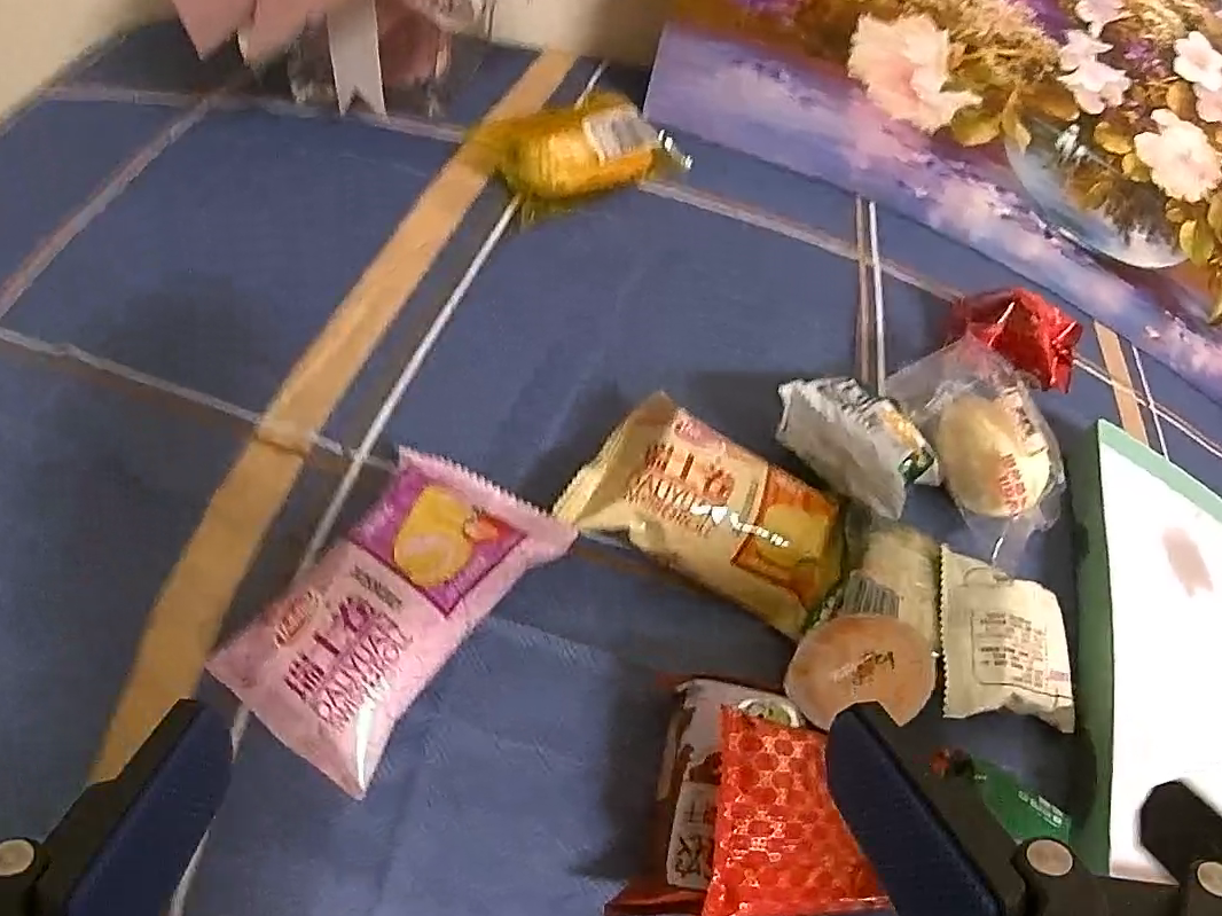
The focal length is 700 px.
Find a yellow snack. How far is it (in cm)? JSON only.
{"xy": [689, 496], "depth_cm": 22.2}
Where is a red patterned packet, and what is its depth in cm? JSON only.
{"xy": [785, 859], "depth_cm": 16.6}
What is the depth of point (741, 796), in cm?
17.0
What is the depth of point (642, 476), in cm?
22.4
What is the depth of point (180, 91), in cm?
39.3
